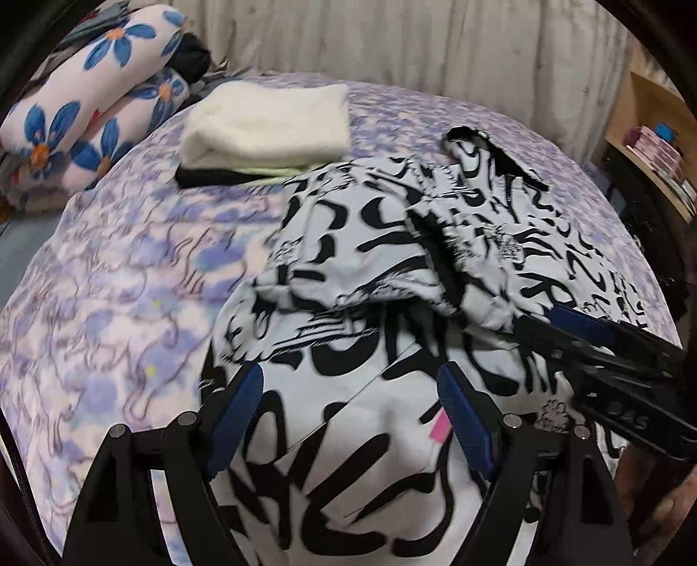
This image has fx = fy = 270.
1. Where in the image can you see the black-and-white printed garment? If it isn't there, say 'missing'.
x=392, y=270
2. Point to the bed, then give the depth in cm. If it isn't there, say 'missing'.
x=130, y=270, 23.5 centimetres
